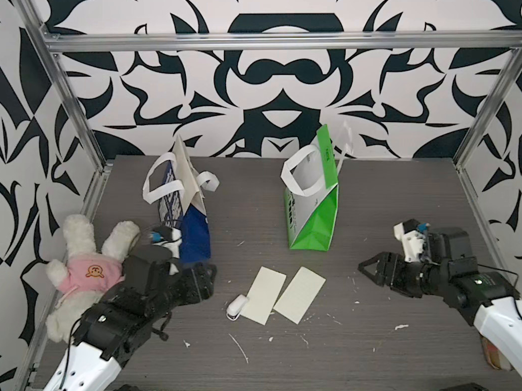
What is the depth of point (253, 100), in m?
1.106
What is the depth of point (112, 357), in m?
0.490
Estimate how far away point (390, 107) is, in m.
1.132
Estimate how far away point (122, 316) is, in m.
0.528
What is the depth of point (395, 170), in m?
1.251
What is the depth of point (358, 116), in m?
1.151
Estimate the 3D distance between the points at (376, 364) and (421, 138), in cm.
71.5
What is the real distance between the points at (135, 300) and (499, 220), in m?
1.014
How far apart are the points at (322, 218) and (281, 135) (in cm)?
37.6
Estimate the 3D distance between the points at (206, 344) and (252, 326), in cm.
11.2
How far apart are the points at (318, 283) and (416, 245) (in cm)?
29.2
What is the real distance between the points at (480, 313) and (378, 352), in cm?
35.4
